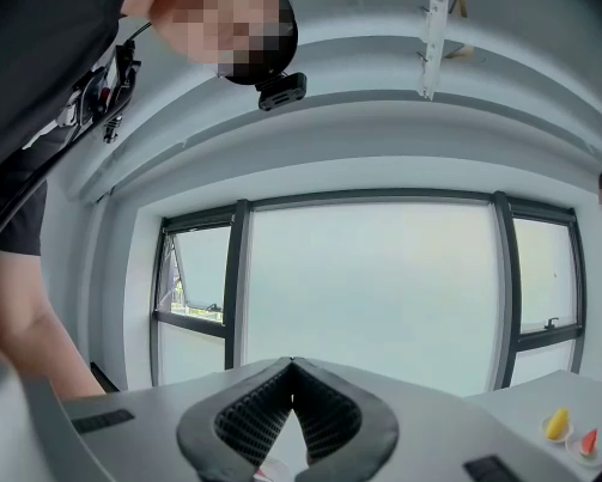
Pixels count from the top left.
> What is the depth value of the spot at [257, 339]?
That's 101.1 cm.
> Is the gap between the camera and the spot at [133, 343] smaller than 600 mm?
no
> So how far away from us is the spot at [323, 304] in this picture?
It's about 97.2 cm away.
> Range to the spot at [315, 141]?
The spot at [315, 141] sits about 85.5 cm away.
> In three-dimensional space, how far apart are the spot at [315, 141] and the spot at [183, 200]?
Roughly 97.5 cm.
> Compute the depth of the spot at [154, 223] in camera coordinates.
About 136.0 cm from the camera.
